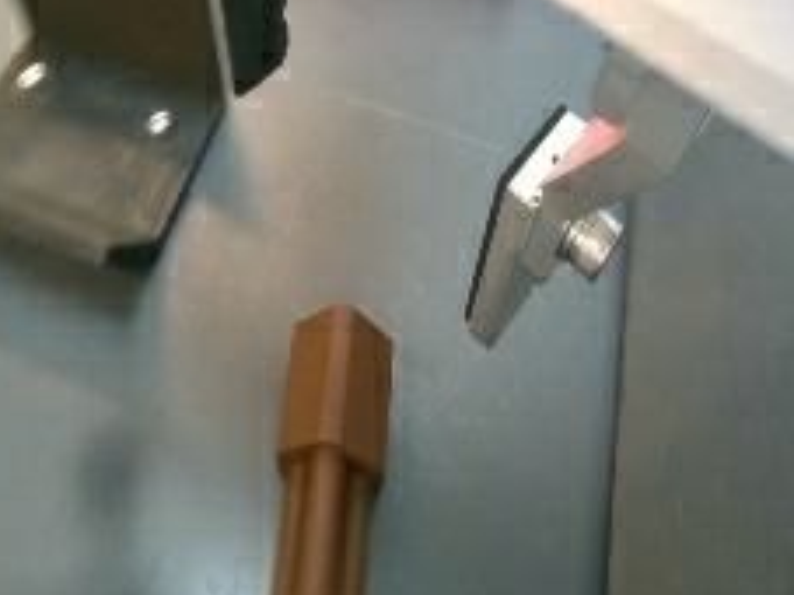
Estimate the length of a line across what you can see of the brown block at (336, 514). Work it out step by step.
Physical size ≈ 2.9 cm
Opposite edges: (285, 508), (368, 518)
Size in pixels = sqrt((368 - 285)^2 + (518 - 508)^2) = 84 px
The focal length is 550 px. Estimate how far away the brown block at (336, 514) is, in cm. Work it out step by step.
Depth = focal length * physical size / size in pixels = 550 * 2.9 / 84 = 19.0 cm
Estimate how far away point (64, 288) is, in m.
0.246
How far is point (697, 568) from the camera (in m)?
0.172
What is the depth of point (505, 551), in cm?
20.2
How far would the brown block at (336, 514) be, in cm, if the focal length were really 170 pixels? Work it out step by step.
Depth = focal length * physical size / size in pixels = 170 * 2.9 / 84 = 5.9 cm
